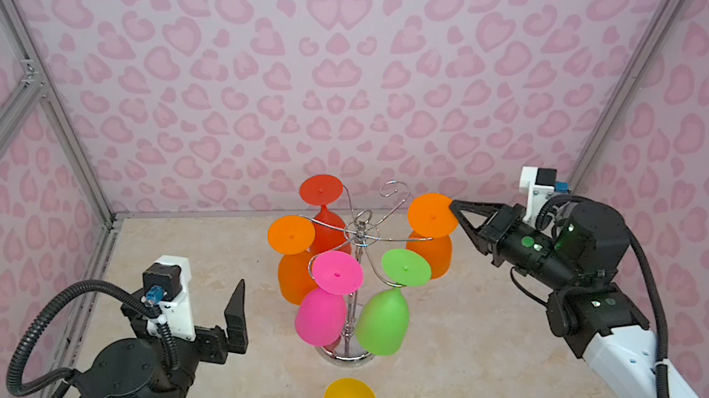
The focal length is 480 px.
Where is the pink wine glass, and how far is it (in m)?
(337, 275), 0.689 m
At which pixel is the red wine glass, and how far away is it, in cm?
(323, 190), 81.5 cm
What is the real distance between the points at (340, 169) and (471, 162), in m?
0.318
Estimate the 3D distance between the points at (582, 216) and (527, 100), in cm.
57.4
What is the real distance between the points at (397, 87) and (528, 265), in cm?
53.0
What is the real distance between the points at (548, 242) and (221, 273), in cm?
71.7
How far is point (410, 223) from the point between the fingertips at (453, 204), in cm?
7.2
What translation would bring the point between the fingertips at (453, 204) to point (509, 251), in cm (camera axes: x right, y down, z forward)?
5.5, 7.1, -7.0
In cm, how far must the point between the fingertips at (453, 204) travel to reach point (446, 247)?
11.8
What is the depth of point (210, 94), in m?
1.012
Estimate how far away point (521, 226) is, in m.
0.644
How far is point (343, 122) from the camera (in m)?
1.067
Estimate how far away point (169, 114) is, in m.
1.044
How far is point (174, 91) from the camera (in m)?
1.003
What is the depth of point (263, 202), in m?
1.238
